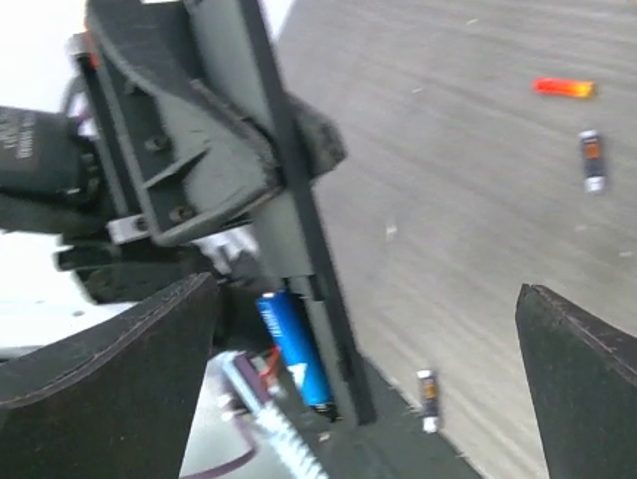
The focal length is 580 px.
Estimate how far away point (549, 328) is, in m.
0.12
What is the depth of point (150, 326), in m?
0.11
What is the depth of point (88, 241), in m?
0.32
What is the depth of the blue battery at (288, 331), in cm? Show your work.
Real size: about 4.3 cm
Opposite edges: (271, 292), (320, 405)
Size in the image = sqrt((320 - 271)^2 + (405 - 292)^2) = 123 px
Depth = focal length * real size / size in the image = 580 * 4.3 / 123 = 20.3 cm
